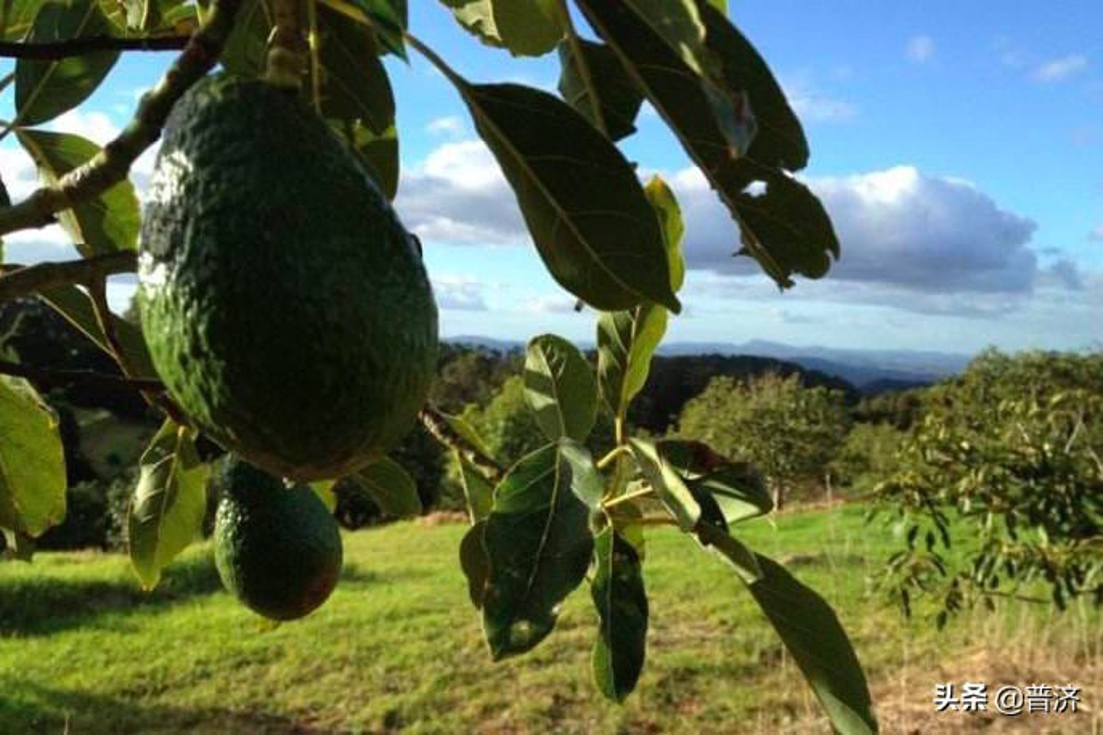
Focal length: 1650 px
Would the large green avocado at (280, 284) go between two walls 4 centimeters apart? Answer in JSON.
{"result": false}
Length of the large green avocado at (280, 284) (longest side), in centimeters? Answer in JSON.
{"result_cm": 12.8}
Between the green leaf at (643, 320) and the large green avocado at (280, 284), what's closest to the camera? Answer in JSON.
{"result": "large green avocado"}
